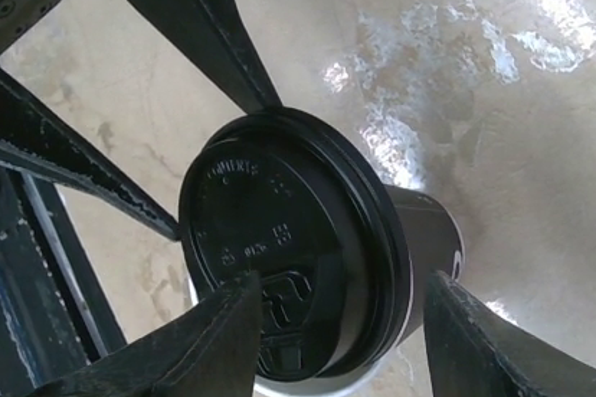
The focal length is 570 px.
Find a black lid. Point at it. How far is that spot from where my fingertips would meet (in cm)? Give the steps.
Where the fingertips would meet: pixel (340, 282), depth ≈ 14.9 cm
Black lid: pixel (284, 202), depth ≈ 16.1 cm
Ahead = object depth - fingertip depth = 16.1 - 14.9 = 1.2 cm
Right of the fingertips ≈ -1.6 cm
Down from the fingertips ≈ -2.1 cm
Straight-line distance = √(ahead² + right² + down²) = √(1.2² + (-1.6)² + (-2.1)²) = 2.9 cm
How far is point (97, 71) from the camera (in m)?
0.409
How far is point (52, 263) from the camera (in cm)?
43.9
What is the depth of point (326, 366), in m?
0.162
